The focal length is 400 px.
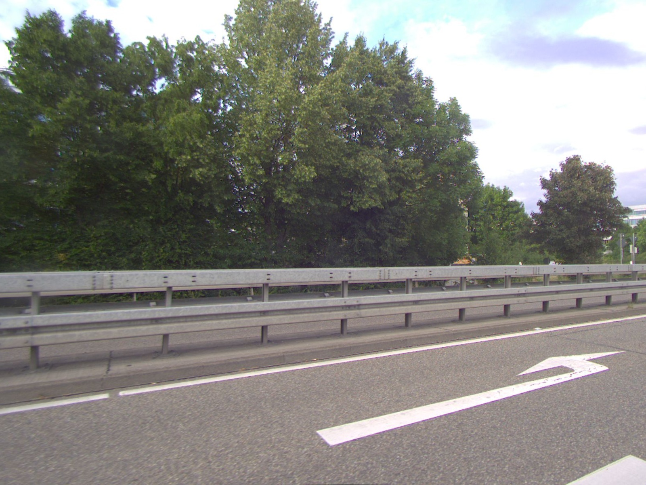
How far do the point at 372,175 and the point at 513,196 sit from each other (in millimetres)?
46545

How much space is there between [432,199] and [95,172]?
14.8 metres

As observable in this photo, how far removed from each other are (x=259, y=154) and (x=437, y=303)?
1103 centimetres

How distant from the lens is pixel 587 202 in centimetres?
2798

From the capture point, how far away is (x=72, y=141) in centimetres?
1354

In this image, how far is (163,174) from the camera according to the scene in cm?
1583

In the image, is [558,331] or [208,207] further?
[208,207]

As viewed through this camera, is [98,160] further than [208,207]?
No

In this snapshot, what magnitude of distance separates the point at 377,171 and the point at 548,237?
68.2ft

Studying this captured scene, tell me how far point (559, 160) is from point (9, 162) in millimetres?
33830

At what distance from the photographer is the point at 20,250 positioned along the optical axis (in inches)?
596

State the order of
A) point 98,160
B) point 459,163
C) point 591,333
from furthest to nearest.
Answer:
1. point 459,163
2. point 98,160
3. point 591,333

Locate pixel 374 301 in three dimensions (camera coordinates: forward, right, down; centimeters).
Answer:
(630, 83, 90)

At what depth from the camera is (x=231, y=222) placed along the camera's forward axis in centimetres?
1848

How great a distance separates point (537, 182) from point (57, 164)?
106ft

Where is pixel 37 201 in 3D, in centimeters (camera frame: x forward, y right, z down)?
(1504, -1021, -139)

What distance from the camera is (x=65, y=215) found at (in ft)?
52.4

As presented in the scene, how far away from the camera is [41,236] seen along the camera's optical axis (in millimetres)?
15619

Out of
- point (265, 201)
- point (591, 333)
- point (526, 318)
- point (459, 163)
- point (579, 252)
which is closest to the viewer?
point (591, 333)

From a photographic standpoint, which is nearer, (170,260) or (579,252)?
(170,260)

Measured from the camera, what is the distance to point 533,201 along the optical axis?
3347 cm

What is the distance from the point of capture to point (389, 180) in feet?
63.6

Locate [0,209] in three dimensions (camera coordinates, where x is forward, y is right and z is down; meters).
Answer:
(15.10, -11.52, -1.12)
